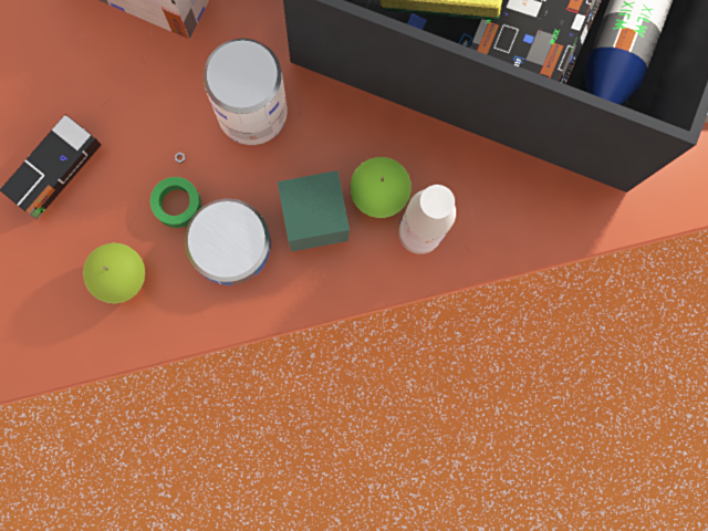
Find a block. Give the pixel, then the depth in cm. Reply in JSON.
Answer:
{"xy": [313, 210], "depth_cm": 82.5}

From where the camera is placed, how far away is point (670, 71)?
88.2cm

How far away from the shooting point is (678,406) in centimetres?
169.8

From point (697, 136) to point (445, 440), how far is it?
3.451 feet

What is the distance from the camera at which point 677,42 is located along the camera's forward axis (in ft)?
2.964

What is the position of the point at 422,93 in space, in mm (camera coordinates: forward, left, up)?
(853, -68, 172)

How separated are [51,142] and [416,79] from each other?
0.377 meters

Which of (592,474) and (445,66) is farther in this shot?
(592,474)

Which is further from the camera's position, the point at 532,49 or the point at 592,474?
the point at 592,474

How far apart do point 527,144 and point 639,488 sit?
1.041 metres

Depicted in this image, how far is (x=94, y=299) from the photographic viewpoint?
86.6 centimetres

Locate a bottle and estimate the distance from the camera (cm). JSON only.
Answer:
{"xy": [427, 219], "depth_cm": 76.1}

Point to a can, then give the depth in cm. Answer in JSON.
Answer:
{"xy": [228, 241], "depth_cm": 84.3}

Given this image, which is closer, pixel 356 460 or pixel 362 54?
pixel 362 54

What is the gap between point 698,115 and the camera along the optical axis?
735mm

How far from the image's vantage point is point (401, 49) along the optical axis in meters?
0.771

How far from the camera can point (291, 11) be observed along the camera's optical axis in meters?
0.784

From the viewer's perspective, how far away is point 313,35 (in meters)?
0.818

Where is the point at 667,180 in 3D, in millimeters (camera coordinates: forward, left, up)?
(902, -327, 88)

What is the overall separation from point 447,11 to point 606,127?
0.185 metres
